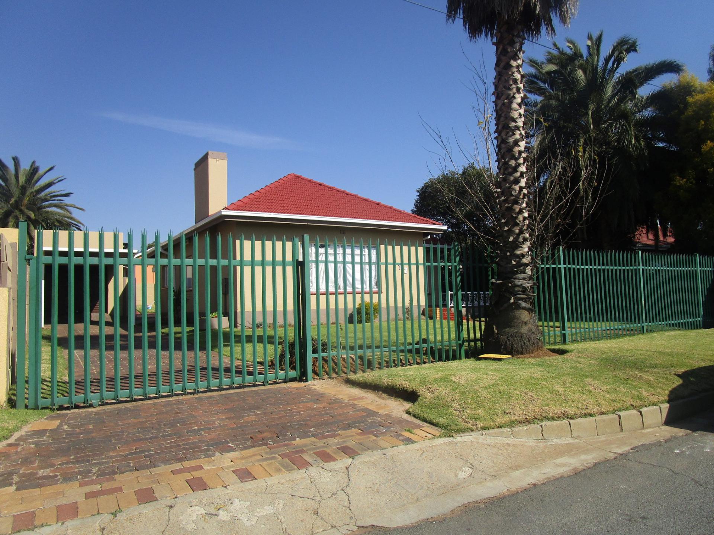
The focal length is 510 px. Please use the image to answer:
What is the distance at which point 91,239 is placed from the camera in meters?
20.5

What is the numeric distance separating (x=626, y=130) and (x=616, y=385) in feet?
53.4

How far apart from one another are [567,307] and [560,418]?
5.93 meters

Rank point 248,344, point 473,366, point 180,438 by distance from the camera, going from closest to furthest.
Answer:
point 180,438, point 473,366, point 248,344

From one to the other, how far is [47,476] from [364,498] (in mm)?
2506

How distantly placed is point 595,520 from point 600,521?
3 cm

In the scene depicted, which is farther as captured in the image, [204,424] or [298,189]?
[298,189]

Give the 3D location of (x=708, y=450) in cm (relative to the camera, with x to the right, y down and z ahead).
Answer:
(347, 180, 507)

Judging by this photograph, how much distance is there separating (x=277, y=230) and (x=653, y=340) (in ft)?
34.9

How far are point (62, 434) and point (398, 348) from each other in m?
4.99

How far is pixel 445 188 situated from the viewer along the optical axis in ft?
43.1

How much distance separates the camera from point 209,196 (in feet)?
60.8

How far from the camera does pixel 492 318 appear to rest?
9156mm

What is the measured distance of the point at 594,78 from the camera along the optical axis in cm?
2033

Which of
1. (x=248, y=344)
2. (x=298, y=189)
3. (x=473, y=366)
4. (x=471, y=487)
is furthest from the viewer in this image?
(x=298, y=189)

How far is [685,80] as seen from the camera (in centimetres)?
2036

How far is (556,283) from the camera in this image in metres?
11.0

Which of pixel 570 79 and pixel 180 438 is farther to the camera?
pixel 570 79

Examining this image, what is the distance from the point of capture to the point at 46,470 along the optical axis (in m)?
4.15

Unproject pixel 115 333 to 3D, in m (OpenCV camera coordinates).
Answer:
(-2.78, 0.76, 5.91)

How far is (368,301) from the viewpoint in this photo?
17.8 meters

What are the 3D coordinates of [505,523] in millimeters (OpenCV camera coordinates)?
(1021, 1762, 3535)

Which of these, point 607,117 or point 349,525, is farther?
point 607,117
